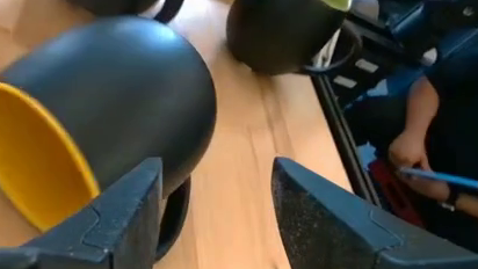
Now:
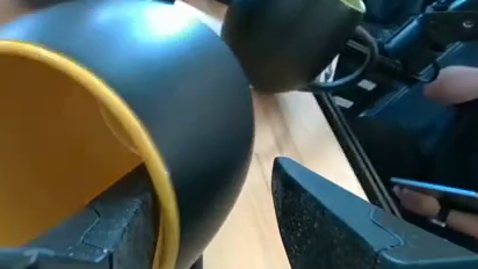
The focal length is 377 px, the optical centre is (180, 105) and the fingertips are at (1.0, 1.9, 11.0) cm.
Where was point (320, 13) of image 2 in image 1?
[310, 11]
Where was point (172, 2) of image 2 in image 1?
[173, 15]
